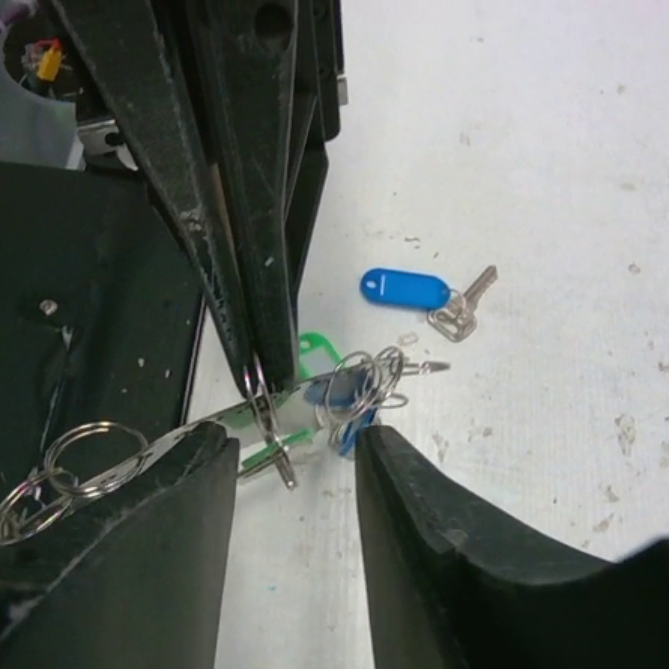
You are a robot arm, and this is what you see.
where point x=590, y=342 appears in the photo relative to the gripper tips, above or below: above
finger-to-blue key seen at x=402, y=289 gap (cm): 22
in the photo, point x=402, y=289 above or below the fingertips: above
